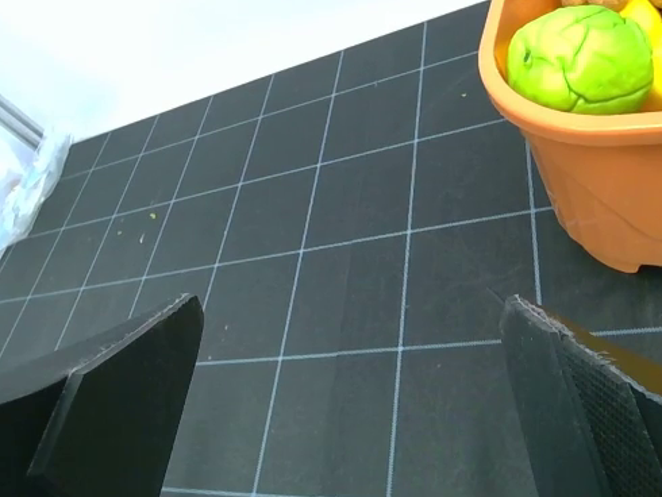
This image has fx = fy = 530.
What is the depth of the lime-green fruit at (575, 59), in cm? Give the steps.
Actual span ≈ 6.9 cm
Opposite edges: (505, 59), (651, 59)
Apparent span = 651 - 505 = 146 px
Distance from the camera = focal length * actual span / apparent span = 530 * 6.9 / 146 = 25.0 cm
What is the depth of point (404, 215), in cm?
46.9
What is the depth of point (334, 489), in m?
0.366
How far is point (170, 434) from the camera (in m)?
0.127
